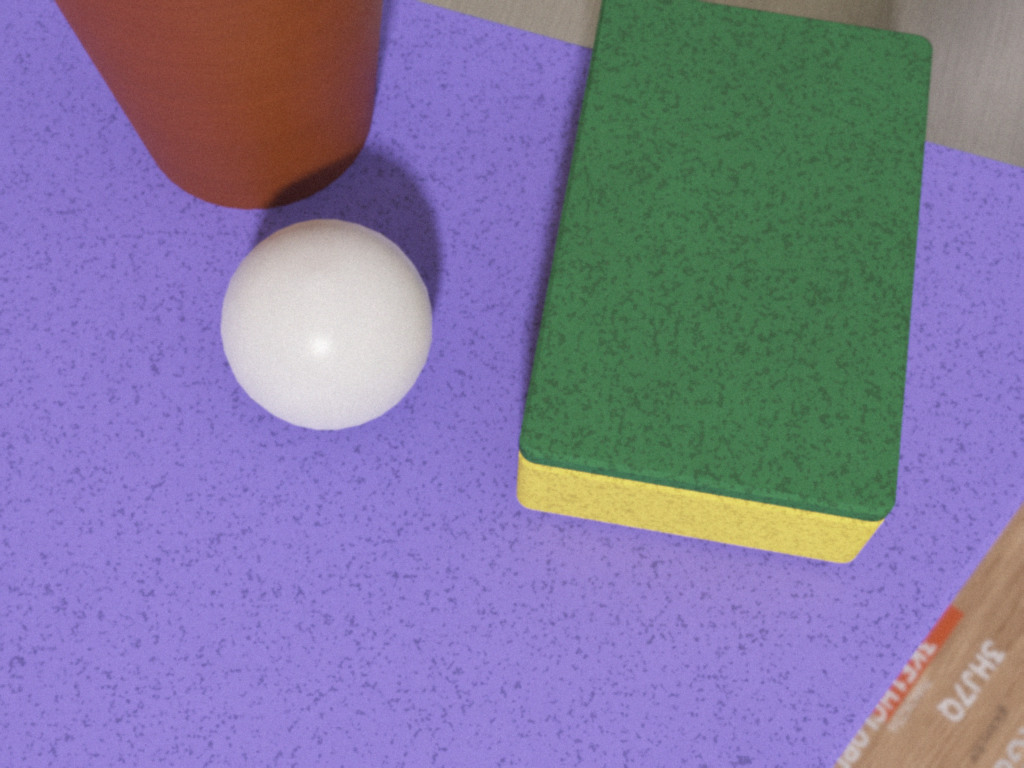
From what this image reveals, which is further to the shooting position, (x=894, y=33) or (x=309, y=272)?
(x=894, y=33)

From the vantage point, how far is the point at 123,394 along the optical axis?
12.98 inches

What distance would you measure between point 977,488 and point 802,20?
107mm

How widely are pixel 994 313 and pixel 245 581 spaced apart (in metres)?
0.17

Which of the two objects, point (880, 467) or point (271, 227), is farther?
point (271, 227)

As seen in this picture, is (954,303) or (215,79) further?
(954,303)

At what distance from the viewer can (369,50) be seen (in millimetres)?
317

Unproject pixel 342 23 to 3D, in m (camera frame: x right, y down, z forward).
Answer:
(-0.032, -0.069, 0.292)

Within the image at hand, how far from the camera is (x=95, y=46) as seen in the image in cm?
29.1

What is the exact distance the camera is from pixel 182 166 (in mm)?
332

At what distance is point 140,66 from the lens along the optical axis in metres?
0.29

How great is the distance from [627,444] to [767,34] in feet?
0.33

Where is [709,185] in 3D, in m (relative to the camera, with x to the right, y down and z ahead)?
(0.040, -0.040, 0.313)

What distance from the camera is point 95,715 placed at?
30.3cm

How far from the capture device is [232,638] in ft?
1.01

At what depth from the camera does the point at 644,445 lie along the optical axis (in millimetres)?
290

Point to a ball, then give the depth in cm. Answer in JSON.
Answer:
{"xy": [326, 324], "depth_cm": 29.2}

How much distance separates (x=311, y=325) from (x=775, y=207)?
0.10 m
